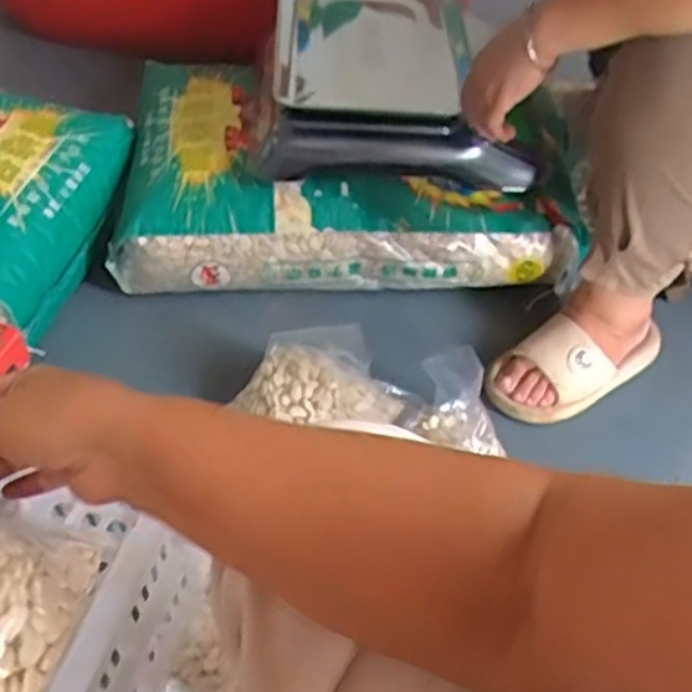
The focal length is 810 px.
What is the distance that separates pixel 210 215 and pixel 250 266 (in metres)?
0.08

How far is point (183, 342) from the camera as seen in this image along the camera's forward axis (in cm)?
98.9

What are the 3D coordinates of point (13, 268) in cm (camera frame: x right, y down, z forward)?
(-36.5, -8.5, 89.8)

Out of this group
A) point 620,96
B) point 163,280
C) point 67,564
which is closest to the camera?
point 67,564

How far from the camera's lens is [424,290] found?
3.445ft

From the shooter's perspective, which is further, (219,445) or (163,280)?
(163,280)

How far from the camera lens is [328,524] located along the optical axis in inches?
15.33

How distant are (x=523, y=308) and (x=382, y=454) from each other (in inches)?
29.66

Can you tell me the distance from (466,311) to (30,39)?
3.051ft

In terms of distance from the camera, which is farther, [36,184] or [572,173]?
[572,173]

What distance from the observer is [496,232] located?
3.237 feet

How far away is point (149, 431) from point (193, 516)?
0.05m

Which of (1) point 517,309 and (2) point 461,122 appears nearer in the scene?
(2) point 461,122

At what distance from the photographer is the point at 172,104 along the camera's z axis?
106.5 centimetres

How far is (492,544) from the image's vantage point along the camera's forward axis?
0.37 metres

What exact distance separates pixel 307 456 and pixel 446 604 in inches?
3.77

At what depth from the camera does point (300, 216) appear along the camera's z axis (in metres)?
0.98

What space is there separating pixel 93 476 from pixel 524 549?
0.722ft

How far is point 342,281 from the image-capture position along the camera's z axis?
3.374 ft

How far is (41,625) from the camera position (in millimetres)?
438

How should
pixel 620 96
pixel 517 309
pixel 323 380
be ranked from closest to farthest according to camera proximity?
pixel 620 96, pixel 323 380, pixel 517 309

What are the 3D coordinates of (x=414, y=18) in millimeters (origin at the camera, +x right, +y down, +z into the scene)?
(91, -437, 1084)

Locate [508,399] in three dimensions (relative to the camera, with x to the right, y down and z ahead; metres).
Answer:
(0.193, 0.063, 0.960)
